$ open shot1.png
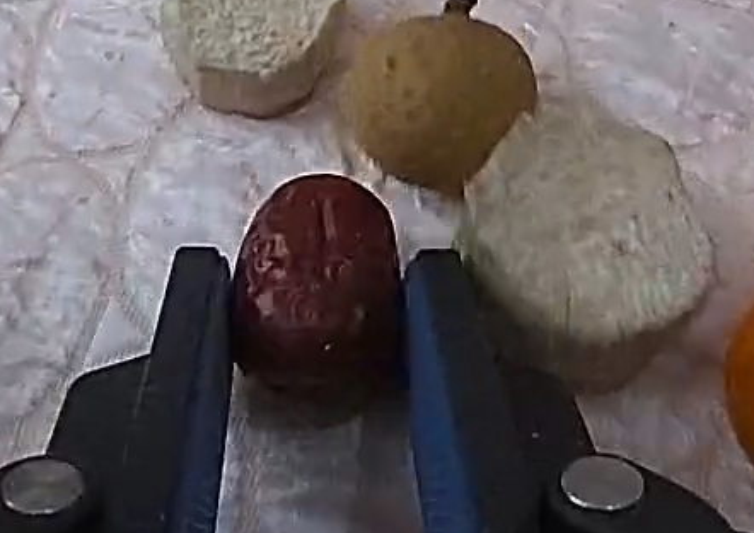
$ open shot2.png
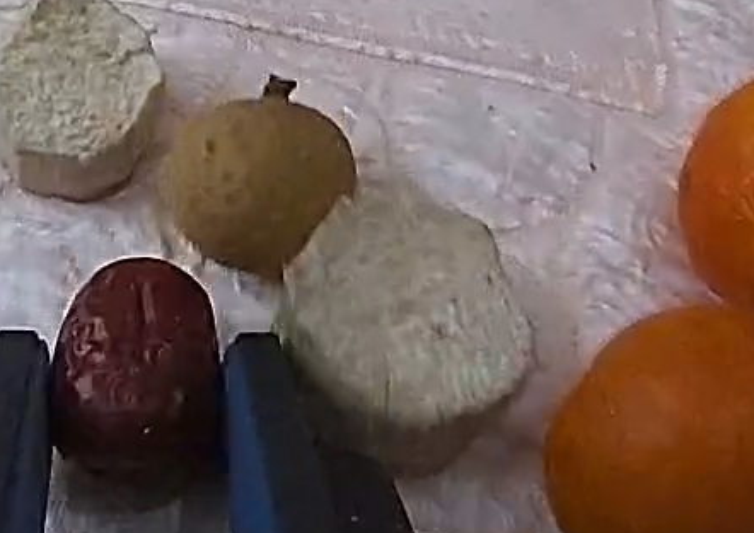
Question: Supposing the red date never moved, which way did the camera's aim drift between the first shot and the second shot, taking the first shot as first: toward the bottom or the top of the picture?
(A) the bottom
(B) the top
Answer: B

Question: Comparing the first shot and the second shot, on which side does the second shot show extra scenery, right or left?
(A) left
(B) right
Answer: B

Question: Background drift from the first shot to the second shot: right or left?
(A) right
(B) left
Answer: B

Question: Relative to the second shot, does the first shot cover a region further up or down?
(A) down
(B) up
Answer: A

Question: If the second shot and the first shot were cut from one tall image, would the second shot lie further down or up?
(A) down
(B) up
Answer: B

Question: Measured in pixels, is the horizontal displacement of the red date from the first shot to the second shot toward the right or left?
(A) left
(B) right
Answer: A

